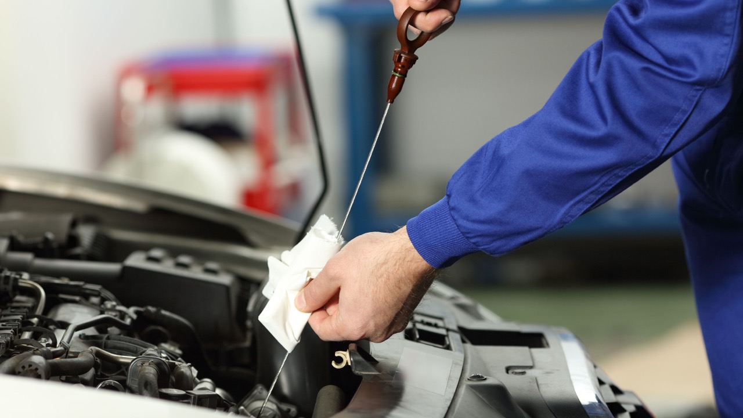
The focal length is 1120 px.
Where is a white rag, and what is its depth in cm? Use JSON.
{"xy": [295, 280], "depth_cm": 101.4}
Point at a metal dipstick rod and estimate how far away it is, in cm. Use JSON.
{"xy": [395, 89], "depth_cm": 105.8}
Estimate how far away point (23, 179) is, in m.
1.392
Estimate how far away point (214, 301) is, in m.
1.168
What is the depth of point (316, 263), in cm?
101.3
